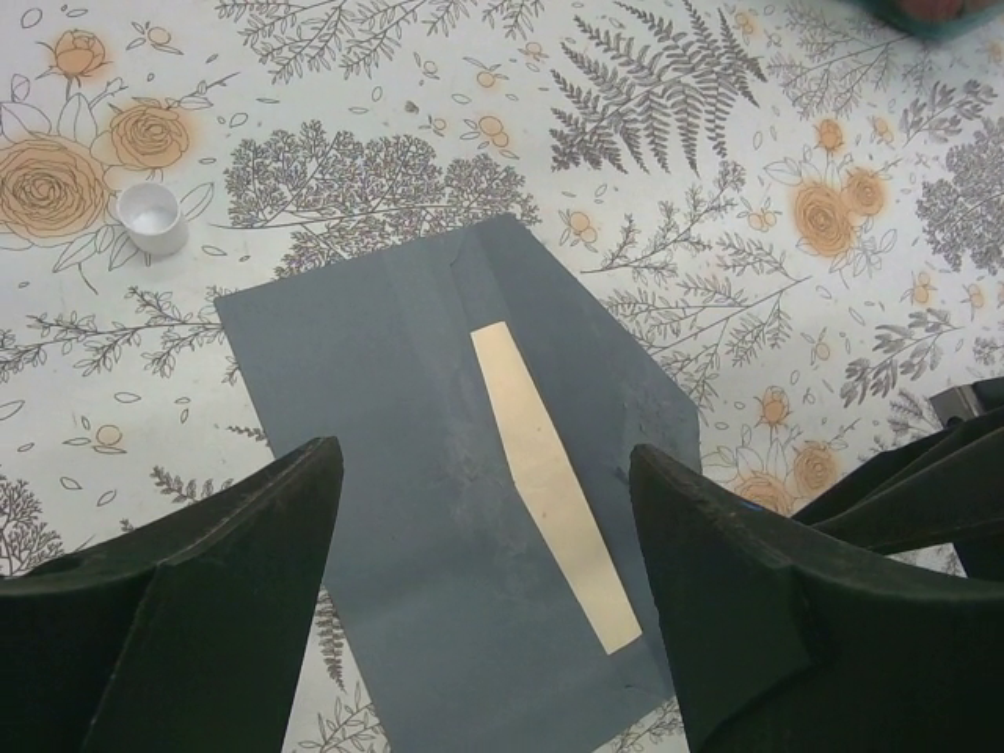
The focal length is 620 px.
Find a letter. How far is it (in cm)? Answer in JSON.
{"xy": [549, 472], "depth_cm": 25.9}
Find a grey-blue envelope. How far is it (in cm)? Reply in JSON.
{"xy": [394, 472], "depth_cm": 24.0}
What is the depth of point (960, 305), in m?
0.365
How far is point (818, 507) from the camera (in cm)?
15.5
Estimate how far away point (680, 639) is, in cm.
11.0
